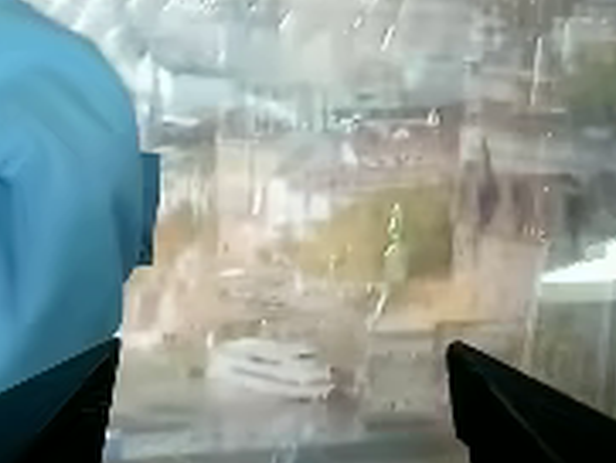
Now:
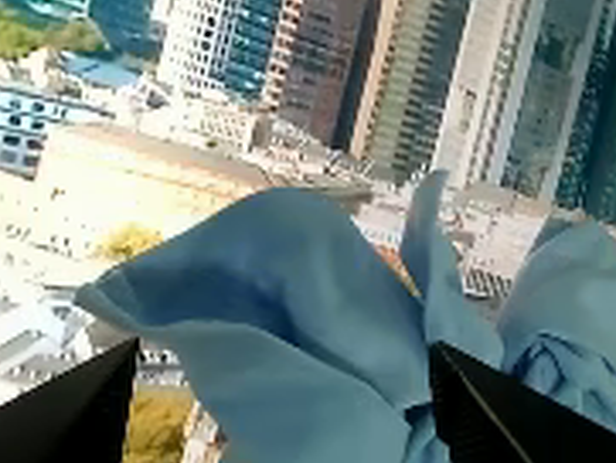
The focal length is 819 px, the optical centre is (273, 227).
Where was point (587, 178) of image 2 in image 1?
out of view
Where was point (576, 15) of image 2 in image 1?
out of view
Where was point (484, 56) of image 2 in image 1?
out of view
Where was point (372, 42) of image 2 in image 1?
out of view
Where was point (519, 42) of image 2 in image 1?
out of view
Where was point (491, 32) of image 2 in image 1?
out of view
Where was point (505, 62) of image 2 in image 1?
out of view
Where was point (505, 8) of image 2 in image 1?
out of view
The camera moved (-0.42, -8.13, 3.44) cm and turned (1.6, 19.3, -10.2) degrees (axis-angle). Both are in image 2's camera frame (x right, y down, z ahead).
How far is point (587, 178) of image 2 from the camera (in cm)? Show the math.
In image 1: out of view, so can't triangulate
Depth by eye: about 53.1 cm
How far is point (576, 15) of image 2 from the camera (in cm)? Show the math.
In image 1: out of view, so can't triangulate
Depth by eye: about 50.1 cm
